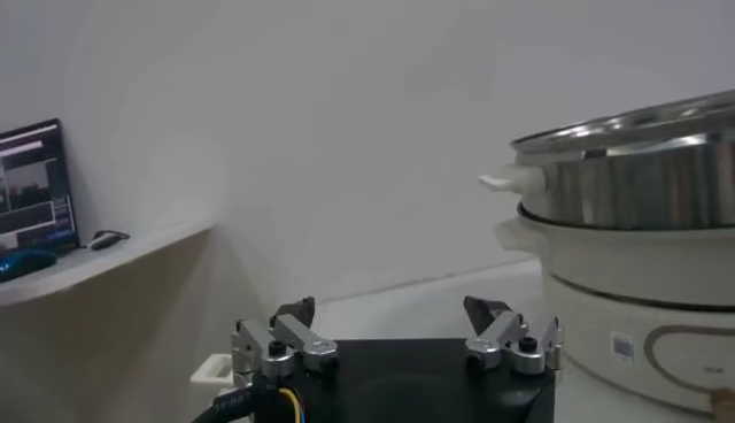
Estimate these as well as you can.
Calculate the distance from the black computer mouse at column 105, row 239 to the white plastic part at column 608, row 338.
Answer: 0.694 metres
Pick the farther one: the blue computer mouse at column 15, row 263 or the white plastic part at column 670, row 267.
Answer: the blue computer mouse
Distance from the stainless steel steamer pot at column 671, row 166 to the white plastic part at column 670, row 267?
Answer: 0.071 metres
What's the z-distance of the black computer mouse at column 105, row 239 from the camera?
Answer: 0.604 metres
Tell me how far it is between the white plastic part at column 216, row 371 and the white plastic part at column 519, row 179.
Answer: 0.330 metres
